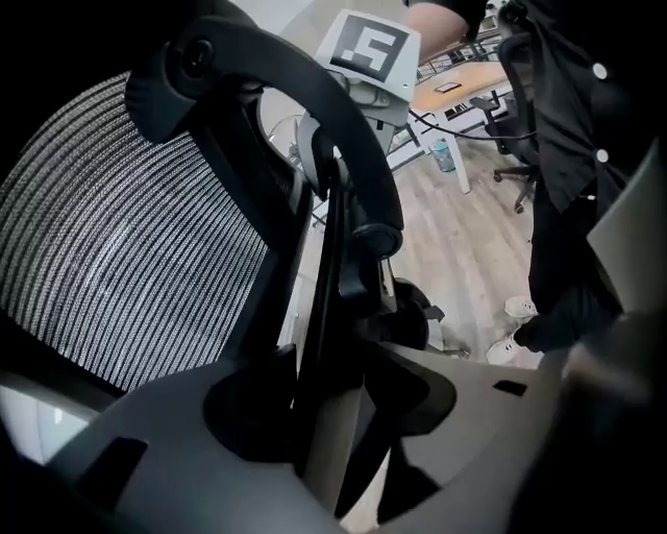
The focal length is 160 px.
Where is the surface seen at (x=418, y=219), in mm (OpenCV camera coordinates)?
(664, -374, 1121)

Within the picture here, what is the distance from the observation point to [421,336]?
223 mm

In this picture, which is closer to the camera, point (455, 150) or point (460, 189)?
point (455, 150)

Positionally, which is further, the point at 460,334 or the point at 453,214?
the point at 453,214

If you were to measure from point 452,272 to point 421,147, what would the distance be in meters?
1.507

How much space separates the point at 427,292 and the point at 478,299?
0.290m

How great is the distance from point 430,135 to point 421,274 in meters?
1.446

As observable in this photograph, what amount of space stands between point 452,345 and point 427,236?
72.5 centimetres

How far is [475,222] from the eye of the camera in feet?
2.595

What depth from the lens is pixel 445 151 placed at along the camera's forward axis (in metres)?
0.959

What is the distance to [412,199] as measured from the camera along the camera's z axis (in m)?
1.251

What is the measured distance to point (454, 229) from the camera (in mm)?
881

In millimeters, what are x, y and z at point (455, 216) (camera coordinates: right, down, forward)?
(852, -354, 908)

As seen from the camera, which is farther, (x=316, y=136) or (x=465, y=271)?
(x=465, y=271)

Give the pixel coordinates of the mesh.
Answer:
(125, 272)

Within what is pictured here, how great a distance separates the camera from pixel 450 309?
2.384 feet

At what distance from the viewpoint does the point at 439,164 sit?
1.104 m

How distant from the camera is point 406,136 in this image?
1401 mm
